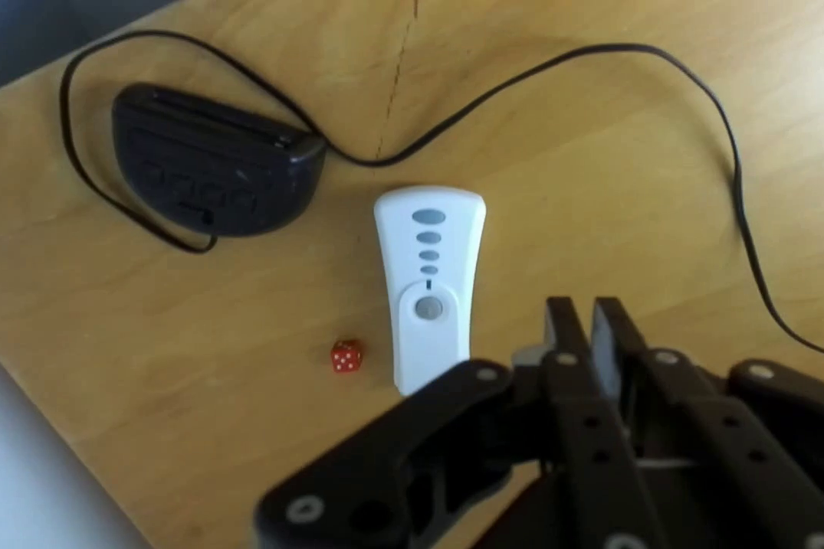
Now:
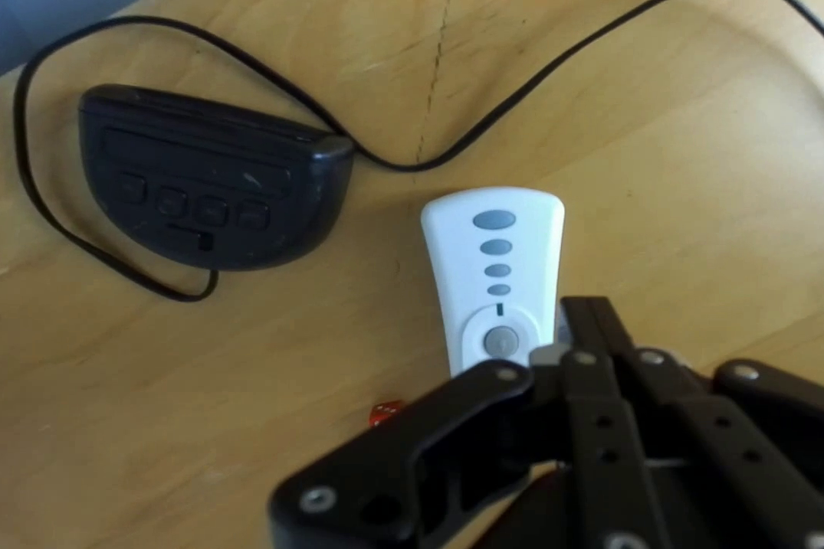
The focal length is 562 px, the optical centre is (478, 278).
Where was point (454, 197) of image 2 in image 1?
[400, 194]
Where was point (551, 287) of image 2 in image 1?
[470, 270]
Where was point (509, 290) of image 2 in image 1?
[436, 271]
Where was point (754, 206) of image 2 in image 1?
[645, 215]
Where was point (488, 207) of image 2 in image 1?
[425, 206]
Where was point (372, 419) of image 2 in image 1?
[333, 354]
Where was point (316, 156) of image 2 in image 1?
[292, 160]
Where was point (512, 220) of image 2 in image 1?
[442, 218]
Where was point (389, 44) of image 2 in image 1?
[357, 64]
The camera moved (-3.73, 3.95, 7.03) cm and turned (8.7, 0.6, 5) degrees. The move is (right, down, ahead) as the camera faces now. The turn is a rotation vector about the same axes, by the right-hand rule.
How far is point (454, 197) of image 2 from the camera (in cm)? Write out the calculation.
In image 1: (400, 194)
Lens distortion: small
Without the rotation = (400, 194) rotated by (-8.7, -0.6, -5) degrees = (392, 287)
Parallax in y = 287 - 197 = 90 px
Pixels from centre = 287 - 278 = 9 px
Depth = (focal length × move down - pixels from centre × move ahead) / parallax = (562 × 3.95 - 9 × 7.03) / 90 = (2219.9 - 63.27) / 90 = 2156.63 / 90 = 24.0 cm
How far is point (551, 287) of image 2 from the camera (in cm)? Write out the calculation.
In image 1: (470, 270)
Lens distortion: small
Without the rotation = (470, 270) rotated by (-8.7, -0.6, -5) degrees = (467, 357)
Parallax in x = 467 - 551 = -84 px
Pixels from centre = 467 - 478 = -11 px
Depth = (focal length × move right - pixels from centre × move ahead) / parallax = (562 × (-3.73) - (-11) × 7.03) / (-84) = (-2096.26 - (-77.33)) / (-84) = -2018.93 / (-84) = 24.0 cm
